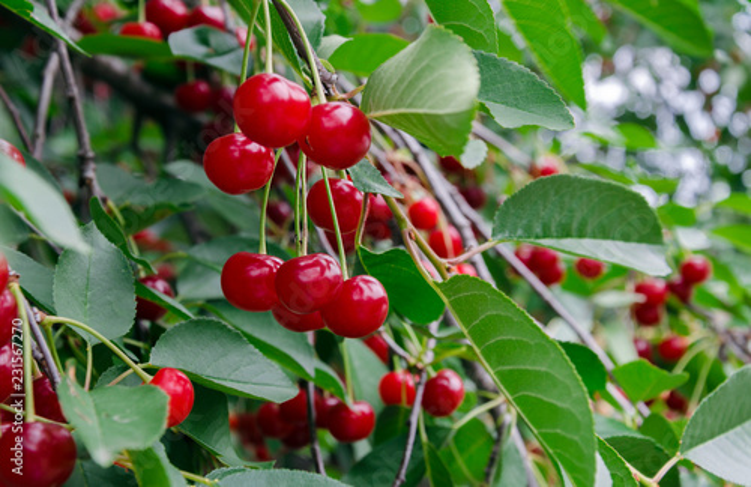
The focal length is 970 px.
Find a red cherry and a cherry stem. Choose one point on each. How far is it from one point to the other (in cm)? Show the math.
Red cherry: pixel (272, 110), depth ≈ 24.6 cm
Cherry stem: pixel (26, 352), depth ≈ 23.1 cm
Offset across the image ≈ 8.2 cm
Depth offset = 24.6 − 23.1 = 1.5 cm
Distance = √(offset across the image² + depth offset²) = √(8.2² + 1.5²) = 8.3 cm
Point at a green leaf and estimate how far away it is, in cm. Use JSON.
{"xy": [585, 221], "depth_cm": 30.7}
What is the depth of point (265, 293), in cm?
29.3
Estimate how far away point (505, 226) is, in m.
0.312
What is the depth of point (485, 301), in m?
0.268
